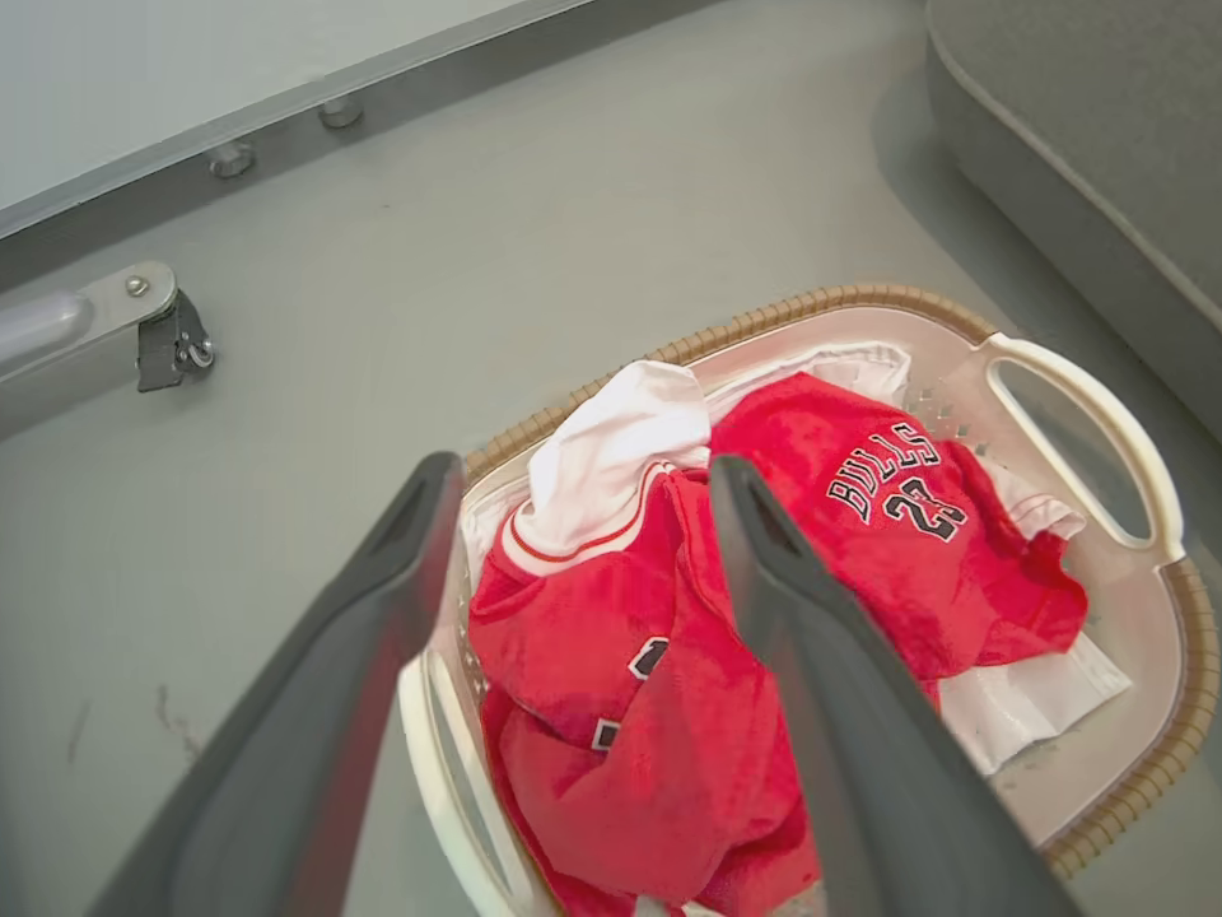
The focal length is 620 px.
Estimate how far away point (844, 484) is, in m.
0.293
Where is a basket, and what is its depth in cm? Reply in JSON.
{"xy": [1081, 785], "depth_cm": 22.6}
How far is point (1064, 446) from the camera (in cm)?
28.3
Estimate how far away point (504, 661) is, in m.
0.245
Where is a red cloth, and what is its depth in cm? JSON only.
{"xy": [973, 600], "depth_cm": 25.6}
